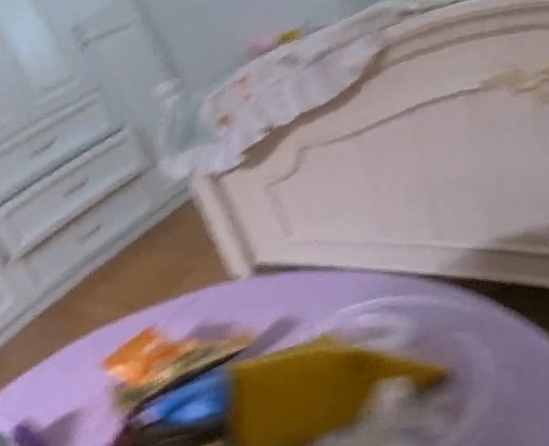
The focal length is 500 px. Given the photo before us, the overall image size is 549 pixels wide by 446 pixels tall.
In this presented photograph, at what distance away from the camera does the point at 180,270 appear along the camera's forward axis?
1956mm

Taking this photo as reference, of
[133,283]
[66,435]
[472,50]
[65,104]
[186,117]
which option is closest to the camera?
[66,435]

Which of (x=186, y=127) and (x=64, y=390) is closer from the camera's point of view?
(x=64, y=390)

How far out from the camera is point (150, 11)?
2.633 meters

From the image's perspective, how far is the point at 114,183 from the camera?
237.5cm

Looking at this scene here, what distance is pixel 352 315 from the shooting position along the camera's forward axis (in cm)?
37.8

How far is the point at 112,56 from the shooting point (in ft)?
8.013

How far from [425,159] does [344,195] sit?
0.232 m

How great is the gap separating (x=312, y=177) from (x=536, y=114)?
0.542 metres

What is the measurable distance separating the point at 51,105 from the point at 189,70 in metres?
0.875

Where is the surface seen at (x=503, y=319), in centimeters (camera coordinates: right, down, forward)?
(15.9, 5.5, 31.8)

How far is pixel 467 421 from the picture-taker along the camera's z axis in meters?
0.256

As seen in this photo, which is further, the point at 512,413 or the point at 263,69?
the point at 263,69

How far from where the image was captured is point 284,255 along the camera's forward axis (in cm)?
139.9

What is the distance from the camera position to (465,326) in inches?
12.79

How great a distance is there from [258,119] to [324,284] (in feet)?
2.281

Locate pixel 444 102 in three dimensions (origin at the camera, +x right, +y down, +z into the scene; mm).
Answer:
(325, -238, 908)

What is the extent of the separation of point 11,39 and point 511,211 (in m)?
2.129

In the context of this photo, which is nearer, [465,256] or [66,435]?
[66,435]

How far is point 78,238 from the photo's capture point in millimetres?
2246

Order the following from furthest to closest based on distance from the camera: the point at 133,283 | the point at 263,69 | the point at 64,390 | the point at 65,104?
the point at 65,104
the point at 133,283
the point at 263,69
the point at 64,390

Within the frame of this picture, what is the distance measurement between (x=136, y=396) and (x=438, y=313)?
0.225 m

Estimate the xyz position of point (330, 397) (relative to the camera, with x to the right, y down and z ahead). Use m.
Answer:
(0.030, 0.084, 0.240)
